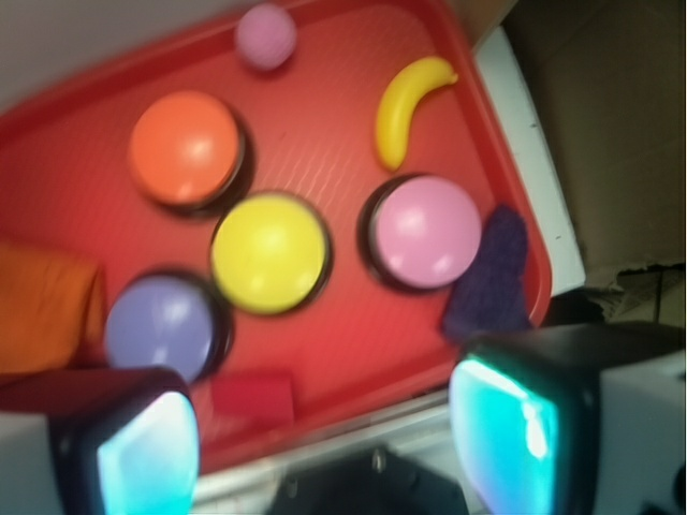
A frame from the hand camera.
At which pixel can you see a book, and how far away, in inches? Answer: Not visible
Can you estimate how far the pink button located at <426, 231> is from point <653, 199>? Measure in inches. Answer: 5.7
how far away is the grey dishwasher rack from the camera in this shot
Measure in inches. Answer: Can't see any grey dishwasher rack
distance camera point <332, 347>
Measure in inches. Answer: 10.1
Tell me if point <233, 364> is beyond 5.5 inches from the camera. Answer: Yes
